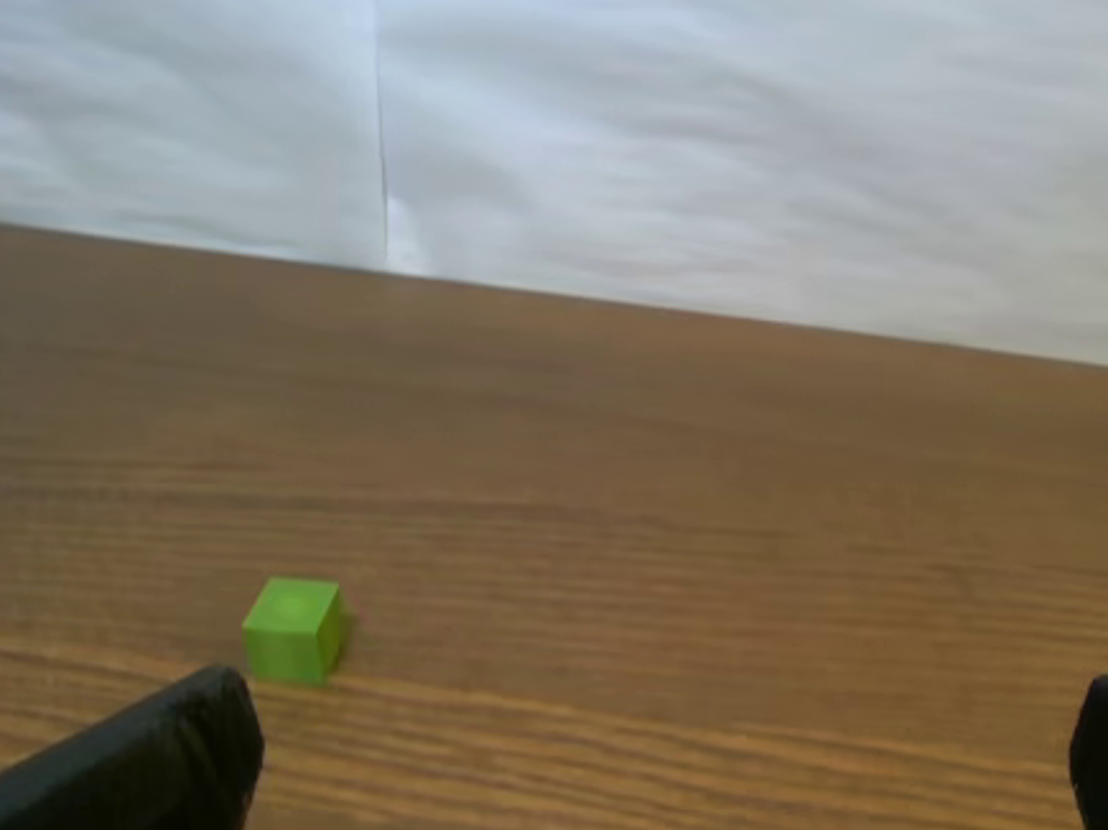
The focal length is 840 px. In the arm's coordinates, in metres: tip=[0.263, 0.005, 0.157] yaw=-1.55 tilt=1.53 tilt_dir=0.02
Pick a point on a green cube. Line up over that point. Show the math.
Green cube: at (294, 619)
Going straight down, the gripper lands: below the picture
Error right in the picture ~ -0.122 m
Error up in the picture ~ 0.158 m
Picture right, in the arm's axes = (cos(yaw), sin(yaw)) = (cos(-1.55), sin(-1.55)) = (0.021, -1.000)
Picture up, in the arm's axes = (-sin(yaw), cos(yaw)) = (1.000, 0.021)
Move = error right * picture right + error up * picture up = -0.122 * (0.021, -1.000) + 0.158 * (1.000, 0.021) = (0.155, 0.125) m
Goal = tip + move = (0.263, 0.005) + (0.155, 0.125) = (0.418, 0.130) m
Length of the move = sqrt(0.155**2 + 0.125**2) = 0.199 m
Lined up already (within 0.02 m)? 0.199 >= 0.02, so no
